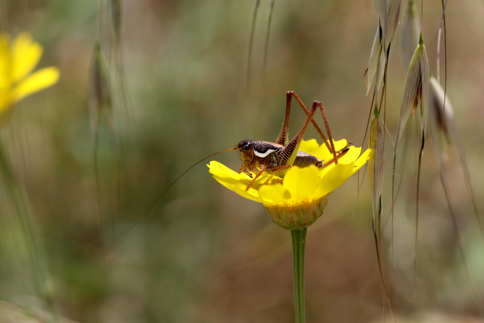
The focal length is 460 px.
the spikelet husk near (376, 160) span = 2.4 centimeters
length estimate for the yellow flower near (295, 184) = 3.4 centimeters
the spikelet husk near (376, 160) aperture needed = 0.4 centimeters
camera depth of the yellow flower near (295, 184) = 10.3 centimeters
